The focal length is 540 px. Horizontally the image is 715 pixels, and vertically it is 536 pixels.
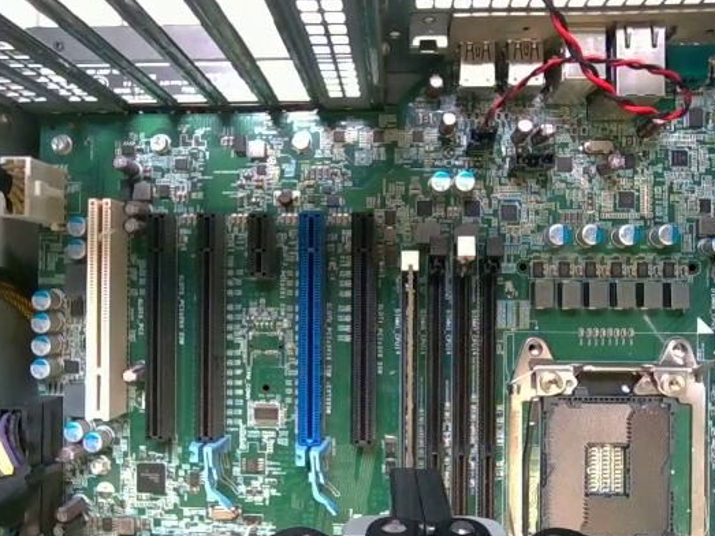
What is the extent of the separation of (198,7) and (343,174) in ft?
0.296

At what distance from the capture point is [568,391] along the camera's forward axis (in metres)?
0.207

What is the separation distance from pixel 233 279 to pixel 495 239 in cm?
10.5

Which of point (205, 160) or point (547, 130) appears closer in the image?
point (547, 130)

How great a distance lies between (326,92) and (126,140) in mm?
88

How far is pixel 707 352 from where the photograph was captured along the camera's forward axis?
20.5 centimetres

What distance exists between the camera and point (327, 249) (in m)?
0.218

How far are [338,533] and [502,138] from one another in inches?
6.76

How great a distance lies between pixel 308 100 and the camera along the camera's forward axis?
0.698 feet

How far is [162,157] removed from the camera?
0.225 meters

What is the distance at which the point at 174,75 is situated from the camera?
0.197 meters

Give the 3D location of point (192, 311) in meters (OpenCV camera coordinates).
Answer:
(-0.067, 0.018, 0.221)

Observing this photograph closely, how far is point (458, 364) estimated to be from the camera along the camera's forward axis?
0.687ft

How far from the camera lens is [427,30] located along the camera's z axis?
191mm

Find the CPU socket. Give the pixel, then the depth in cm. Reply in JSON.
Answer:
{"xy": [610, 460], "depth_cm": 20.6}

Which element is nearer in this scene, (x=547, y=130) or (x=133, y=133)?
(x=547, y=130)

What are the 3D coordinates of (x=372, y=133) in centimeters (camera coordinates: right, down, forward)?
(0.6, -5.4, 21.9)
